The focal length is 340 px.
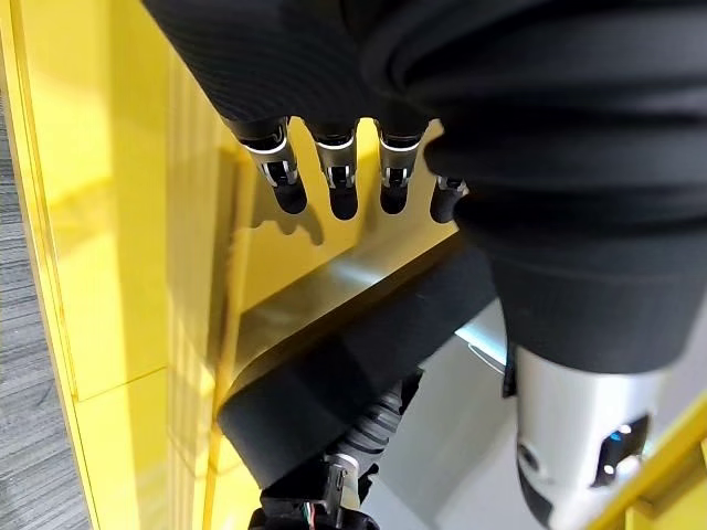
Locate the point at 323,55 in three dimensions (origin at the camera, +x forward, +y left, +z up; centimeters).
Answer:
(6.9, 0.8, 4.5)

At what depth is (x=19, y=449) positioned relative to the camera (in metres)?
0.756

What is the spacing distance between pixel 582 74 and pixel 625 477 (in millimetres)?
77

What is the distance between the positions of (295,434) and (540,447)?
0.138 m

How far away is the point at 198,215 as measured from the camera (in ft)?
0.575

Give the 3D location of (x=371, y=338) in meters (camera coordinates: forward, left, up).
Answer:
(0.210, -0.006, -0.033)

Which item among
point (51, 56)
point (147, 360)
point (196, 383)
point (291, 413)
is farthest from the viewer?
point (147, 360)

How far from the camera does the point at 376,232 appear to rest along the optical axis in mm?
265

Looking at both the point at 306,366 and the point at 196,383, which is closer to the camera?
the point at 306,366

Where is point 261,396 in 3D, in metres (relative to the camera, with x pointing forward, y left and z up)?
(0.184, 0.053, -0.060)

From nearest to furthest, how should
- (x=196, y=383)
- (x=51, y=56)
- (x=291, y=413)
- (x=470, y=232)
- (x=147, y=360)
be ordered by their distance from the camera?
(x=470, y=232)
(x=291, y=413)
(x=196, y=383)
(x=51, y=56)
(x=147, y=360)

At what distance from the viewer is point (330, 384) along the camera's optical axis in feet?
0.628

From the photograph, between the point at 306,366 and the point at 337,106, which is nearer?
the point at 337,106

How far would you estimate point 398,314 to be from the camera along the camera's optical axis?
225 mm

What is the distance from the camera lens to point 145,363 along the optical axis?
688mm

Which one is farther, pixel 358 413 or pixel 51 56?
pixel 51 56

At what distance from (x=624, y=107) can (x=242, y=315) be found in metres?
0.196

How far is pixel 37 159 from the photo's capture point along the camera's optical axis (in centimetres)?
43.4

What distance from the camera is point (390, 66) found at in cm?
5.6

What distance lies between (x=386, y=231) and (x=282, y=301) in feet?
0.331

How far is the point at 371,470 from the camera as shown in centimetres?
21.7

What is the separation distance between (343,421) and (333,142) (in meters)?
0.142

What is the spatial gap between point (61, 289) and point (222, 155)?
1.746 feet
